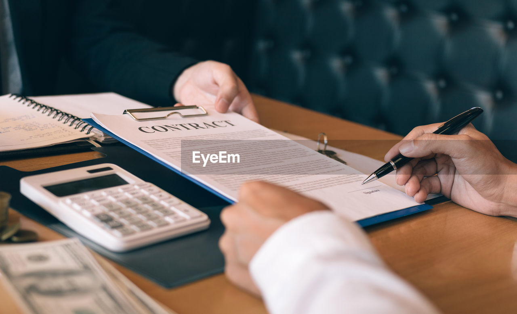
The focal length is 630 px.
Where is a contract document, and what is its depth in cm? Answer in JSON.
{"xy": [252, 160], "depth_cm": 52.7}
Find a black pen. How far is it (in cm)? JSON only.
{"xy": [441, 129], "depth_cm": 56.7}
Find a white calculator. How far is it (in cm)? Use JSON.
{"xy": [113, 205], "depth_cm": 43.5}
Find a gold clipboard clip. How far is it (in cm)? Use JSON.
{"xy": [164, 109], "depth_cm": 60.3}
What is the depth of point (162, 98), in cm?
81.3
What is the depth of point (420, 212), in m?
0.52
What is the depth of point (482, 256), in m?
0.46
